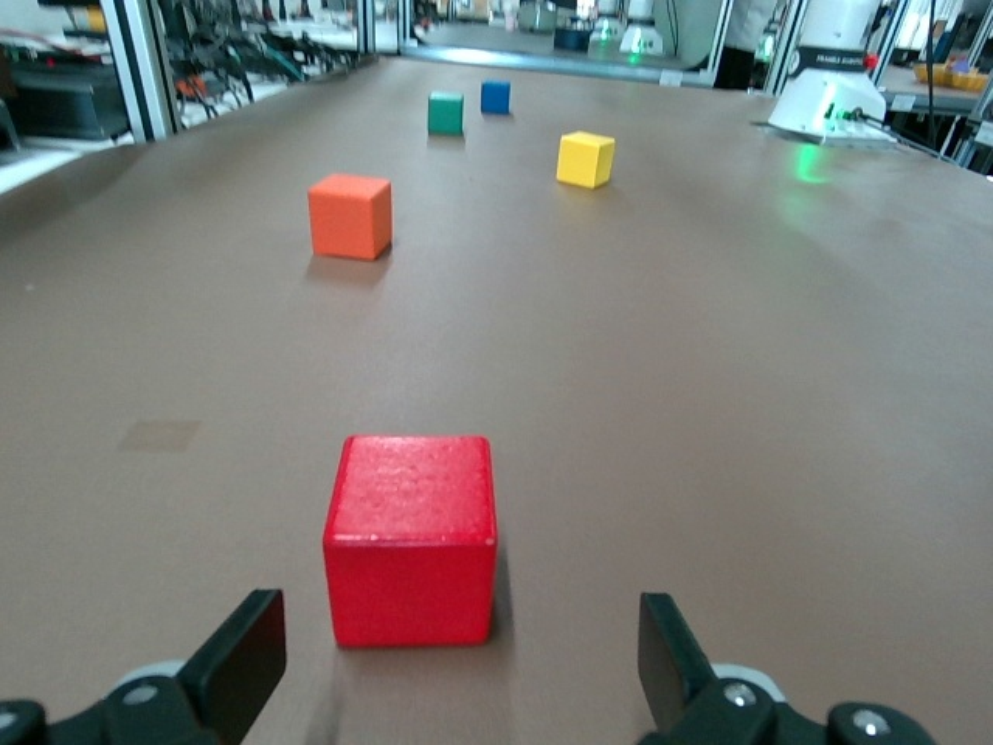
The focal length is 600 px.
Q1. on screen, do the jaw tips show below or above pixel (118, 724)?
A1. In the image, the jaw tips are above pixel (118, 724).

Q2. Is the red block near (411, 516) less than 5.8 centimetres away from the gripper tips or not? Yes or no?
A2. Yes.

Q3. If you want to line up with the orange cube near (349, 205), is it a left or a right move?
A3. Easy: left.

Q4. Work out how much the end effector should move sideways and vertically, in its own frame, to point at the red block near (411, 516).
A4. The gripper should go 1.6 centimetres left and 2.1 centimetres up.

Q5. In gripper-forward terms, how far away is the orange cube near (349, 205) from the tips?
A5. Around 28.5 centimetres to go.

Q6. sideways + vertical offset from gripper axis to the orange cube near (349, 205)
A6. Go 10.0 centimetres left and 16.3 centimetres up.

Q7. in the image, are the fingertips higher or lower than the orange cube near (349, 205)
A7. The fingertips are lower in the image.

